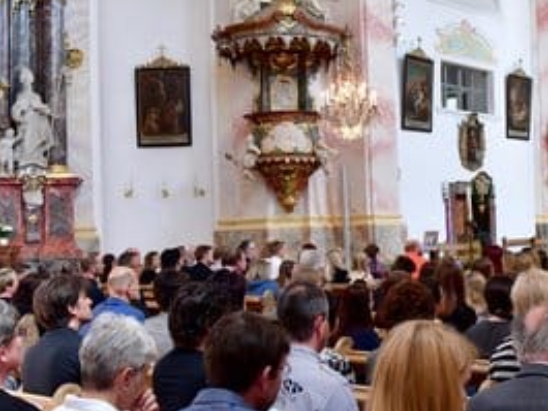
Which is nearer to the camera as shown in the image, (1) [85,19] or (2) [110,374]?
(2) [110,374]

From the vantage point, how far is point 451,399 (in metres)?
2.15

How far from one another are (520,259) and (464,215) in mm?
8831

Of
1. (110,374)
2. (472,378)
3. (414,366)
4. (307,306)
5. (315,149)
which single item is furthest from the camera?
(315,149)

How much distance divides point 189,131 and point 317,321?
12.6 m

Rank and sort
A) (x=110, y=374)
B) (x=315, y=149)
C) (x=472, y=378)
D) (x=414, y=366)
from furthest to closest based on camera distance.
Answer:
(x=315, y=149) > (x=472, y=378) > (x=110, y=374) > (x=414, y=366)

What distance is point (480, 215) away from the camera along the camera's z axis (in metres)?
17.2

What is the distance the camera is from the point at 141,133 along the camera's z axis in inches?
649

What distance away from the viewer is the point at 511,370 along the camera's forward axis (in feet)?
11.6

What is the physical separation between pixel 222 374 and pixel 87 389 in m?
0.69

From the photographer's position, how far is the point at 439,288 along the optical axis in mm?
5759

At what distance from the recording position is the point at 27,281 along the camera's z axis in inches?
303

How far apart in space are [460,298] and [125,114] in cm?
1162

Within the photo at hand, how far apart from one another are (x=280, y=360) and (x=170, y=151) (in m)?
13.8

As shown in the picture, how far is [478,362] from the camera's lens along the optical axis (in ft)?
15.0

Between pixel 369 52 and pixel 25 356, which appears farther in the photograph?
pixel 369 52

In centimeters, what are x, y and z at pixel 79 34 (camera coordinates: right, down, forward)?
(-306, -274, 1657)

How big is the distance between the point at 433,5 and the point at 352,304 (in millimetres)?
12322

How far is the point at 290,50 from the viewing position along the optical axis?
47.7 feet

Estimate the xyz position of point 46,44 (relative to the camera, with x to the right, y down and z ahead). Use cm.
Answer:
(-348, -250, 1615)

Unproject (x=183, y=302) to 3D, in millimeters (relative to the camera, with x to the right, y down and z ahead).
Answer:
(-359, 390, 4078)

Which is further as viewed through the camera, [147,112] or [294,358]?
[147,112]

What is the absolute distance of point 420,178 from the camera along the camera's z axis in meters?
16.3
